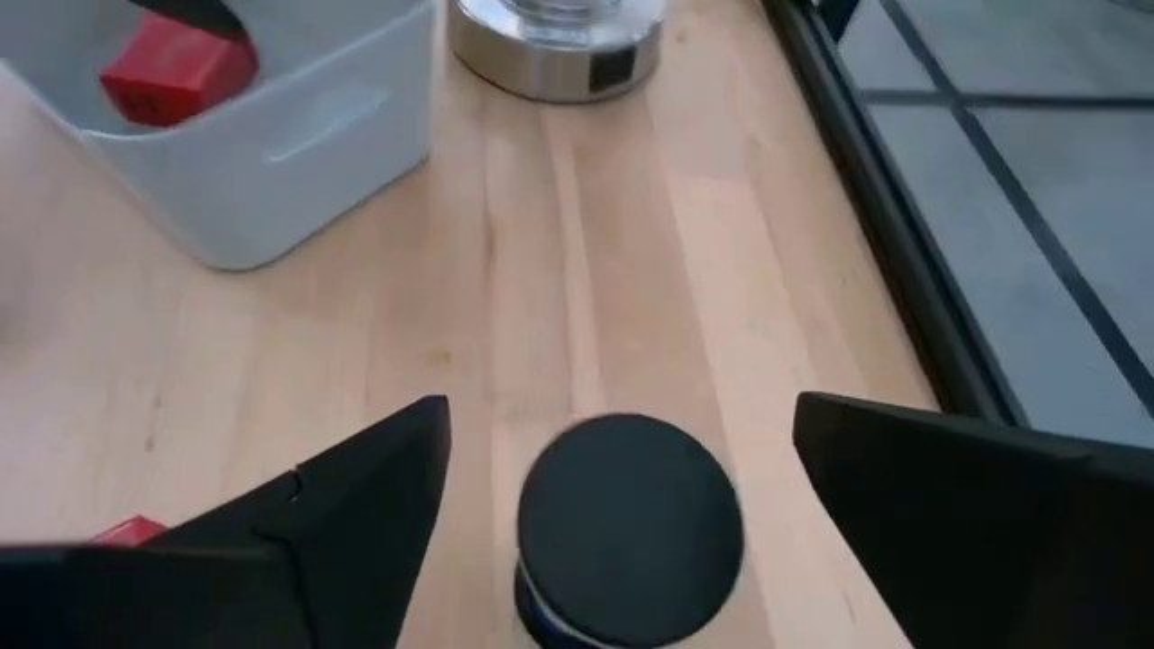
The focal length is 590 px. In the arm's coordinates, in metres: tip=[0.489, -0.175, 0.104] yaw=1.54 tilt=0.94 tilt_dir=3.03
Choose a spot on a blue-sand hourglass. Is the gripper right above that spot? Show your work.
Blue-sand hourglass: at (630, 529)
Going straight down, the gripper lands at: (614, 460)
Error right in the picture ≈ 0.003 m
Error up in the picture ≈ -0.015 m
Picture right, in the arm's axes = (cos(yaw), sin(yaw)) = (cos(1.54), sin(1.54)) = (0.031, 1.000)
Picture up, in the arm's axes = (-sin(yaw), cos(yaw)) = (-1.000, 0.031)
Move = error right · picture right + error up · picture up = 0.003 · (0.031, 1.000) + (-0.015) · (-1.000, 0.031) = (0.015, 0.003) m
New position = tip + move = (0.489, -0.175) + (0.015, 0.003) = (0.504, -0.172) m
Length of the move = √(0.015² + 0.003²) = 0.015 m
Lined up (within 0.02 m)? 0.015 < 0.02, so yes
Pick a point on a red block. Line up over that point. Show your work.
Red block: at (174, 71)
Going straight down, the gripper lands at: (614, 460)
Error right in the picture ≈ -0.188 m
Error up in the picture ≈ 0.200 m
Picture right, in the arm's axes = (cos(yaw), sin(yaw)) = (cos(1.54), sin(1.54)) = (0.031, 1.000)
Picture up, in the arm's axes = (-sin(yaw), cos(yaw)) = (-1.000, 0.031)
Move = error right · picture right + error up · picture up = -0.188 · (0.031, 1.000) + 0.200 · (-1.000, 0.031) = (-0.206, -0.182) m
New position = tip + move = (0.489, -0.175) + (-0.206, -0.182) = (0.283, -0.357) m
Length of the move = √((-0.206)² + (-0.182)²) = 0.275 m
Lined up before moving (within 0.02 m)? 0.275 ≥ 0.02, so no
